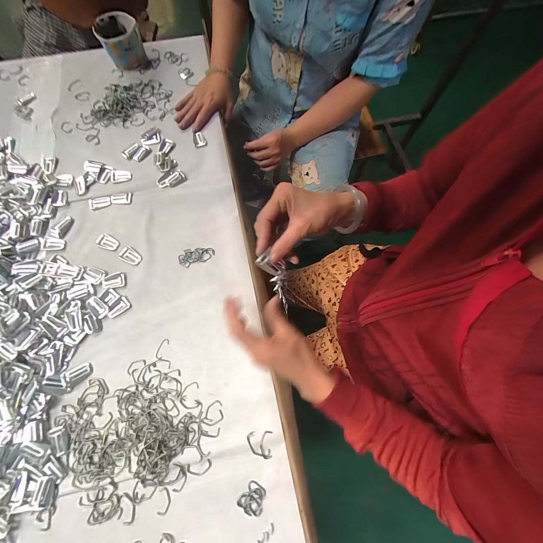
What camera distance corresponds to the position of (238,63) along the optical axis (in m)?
0.76

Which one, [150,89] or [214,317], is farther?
[150,89]

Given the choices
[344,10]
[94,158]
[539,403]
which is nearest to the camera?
[539,403]

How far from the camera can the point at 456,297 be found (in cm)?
23.7

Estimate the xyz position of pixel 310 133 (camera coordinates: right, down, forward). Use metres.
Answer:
(0.098, -0.349, 0.606)

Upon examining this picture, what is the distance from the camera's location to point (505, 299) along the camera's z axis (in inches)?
5.99

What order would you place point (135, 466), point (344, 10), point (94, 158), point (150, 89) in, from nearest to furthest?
point (135, 466)
point (344, 10)
point (94, 158)
point (150, 89)

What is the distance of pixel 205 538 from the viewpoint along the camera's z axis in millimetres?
339

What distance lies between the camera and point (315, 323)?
35.00 inches

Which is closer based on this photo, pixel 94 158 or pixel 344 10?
pixel 344 10

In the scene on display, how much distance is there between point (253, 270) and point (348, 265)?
0.21 m

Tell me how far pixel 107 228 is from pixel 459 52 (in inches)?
57.60

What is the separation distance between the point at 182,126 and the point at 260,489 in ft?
2.30

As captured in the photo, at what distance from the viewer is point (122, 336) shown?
415 millimetres

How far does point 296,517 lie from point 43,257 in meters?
0.61

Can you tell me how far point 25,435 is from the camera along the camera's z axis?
1.184ft

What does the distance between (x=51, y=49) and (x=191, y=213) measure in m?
0.73

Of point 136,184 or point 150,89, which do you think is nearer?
point 136,184

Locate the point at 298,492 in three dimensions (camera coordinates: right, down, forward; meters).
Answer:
(0.041, 0.329, 0.357)

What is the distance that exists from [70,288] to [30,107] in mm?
468

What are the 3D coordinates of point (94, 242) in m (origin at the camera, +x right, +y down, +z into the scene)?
(-0.342, -0.057, 0.463)

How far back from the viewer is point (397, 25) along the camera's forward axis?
1.380ft

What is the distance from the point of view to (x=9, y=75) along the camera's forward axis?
58.8cm
